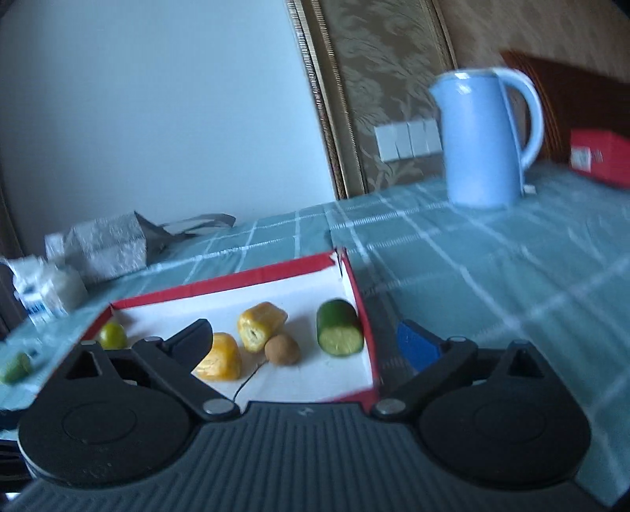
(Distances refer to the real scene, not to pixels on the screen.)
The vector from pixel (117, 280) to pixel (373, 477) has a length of 25 inches.
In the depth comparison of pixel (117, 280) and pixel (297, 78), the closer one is pixel (117, 280).
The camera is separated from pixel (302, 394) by 8 inches.
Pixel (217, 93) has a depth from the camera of 26 inches.
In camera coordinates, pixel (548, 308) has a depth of 7 inches.
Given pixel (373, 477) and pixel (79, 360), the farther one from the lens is pixel (79, 360).
